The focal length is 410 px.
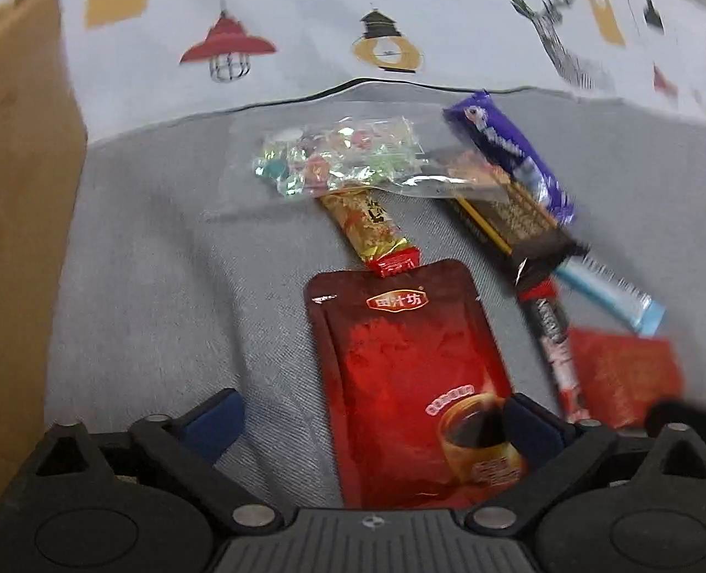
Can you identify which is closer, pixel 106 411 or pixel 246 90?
pixel 106 411

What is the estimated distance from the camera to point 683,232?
0.806 feet

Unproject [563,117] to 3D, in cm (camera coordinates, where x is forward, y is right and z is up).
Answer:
(31.4, 18.7, 15.6)

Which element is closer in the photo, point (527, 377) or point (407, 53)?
point (527, 377)

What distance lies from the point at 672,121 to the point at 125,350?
0.622 metres

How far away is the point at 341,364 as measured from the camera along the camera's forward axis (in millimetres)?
157

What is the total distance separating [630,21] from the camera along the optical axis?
1.389ft

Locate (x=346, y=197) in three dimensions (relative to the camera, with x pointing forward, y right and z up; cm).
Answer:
(21.2, -0.4, 4.6)

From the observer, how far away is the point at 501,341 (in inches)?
6.85

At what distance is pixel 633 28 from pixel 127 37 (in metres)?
0.660

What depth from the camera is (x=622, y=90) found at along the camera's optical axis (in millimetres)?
393

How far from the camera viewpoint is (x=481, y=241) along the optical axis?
205mm

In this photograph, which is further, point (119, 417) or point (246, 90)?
point (246, 90)

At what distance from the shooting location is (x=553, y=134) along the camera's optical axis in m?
0.292

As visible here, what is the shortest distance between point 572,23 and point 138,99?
492 millimetres

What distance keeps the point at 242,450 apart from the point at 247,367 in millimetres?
34

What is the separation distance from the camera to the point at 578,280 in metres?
0.195
